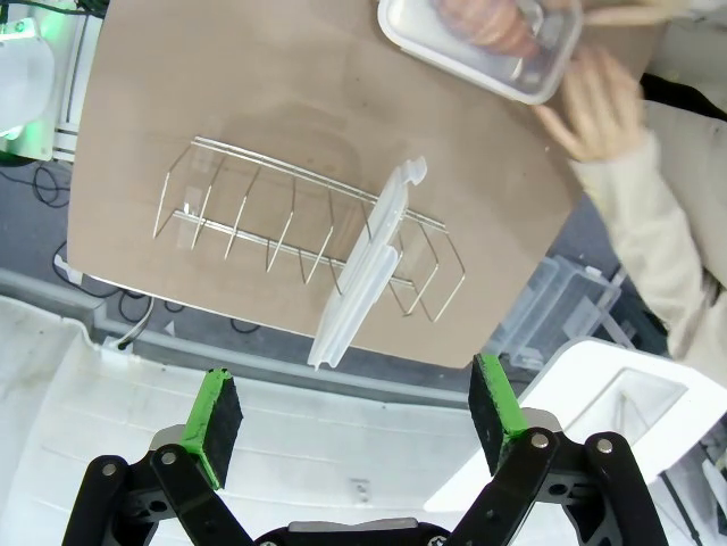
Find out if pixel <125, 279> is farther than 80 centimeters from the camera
No
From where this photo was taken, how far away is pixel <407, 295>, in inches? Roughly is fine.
That's 21 inches.
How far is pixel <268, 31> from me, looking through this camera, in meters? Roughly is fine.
Around 0.34 meters.
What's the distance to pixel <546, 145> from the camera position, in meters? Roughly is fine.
The camera is 0.45 meters from pixel <546, 145>.
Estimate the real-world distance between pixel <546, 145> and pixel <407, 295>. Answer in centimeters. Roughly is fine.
About 26 centimeters apart.
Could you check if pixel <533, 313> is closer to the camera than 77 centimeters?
No
